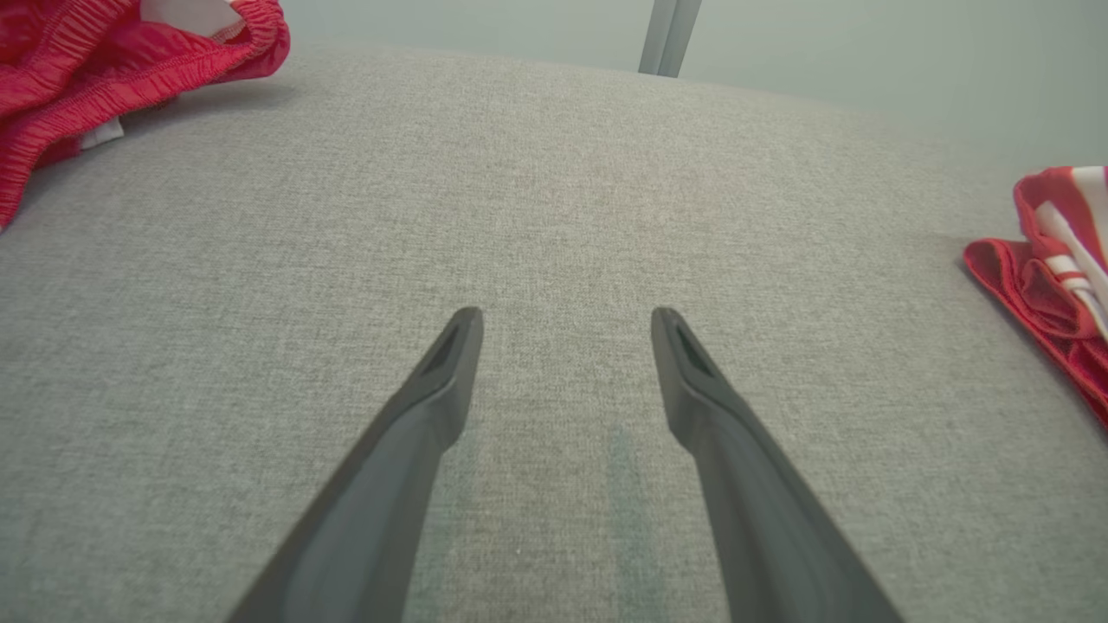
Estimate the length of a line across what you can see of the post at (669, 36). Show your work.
True size ≈ 6.9 cm
Endpoints: (646, 30), (689, 41)
Size in the image = sqrt((689 - 646)^2 + (41 - 30)^2) = 44 px
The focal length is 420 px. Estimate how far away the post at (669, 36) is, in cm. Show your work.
Depth = focal length * true size / size in the image = 420 * 6.9 / 44 = 65.9 cm
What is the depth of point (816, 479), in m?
0.133
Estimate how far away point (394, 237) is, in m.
0.174
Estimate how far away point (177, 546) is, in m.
0.103
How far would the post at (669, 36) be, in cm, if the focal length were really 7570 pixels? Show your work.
Depth = focal length * true size / size in the image = 7570 * 6.9 / 44 = 1187.1 cm
